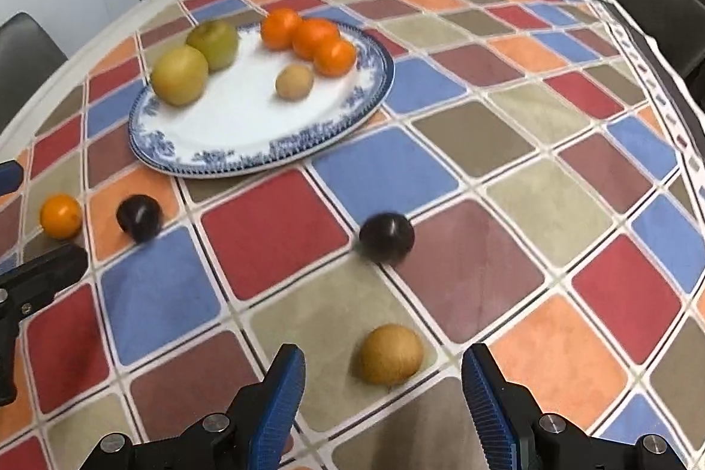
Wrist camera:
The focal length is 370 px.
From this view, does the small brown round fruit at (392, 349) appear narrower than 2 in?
Yep
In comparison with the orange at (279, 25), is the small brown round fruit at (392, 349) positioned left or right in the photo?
Right
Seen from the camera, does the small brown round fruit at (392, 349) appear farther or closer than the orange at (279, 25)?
Closer
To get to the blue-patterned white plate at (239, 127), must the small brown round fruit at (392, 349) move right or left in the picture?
Left
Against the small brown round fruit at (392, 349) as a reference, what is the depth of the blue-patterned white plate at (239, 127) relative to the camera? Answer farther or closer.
Farther
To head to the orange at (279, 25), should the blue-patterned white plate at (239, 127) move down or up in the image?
Up
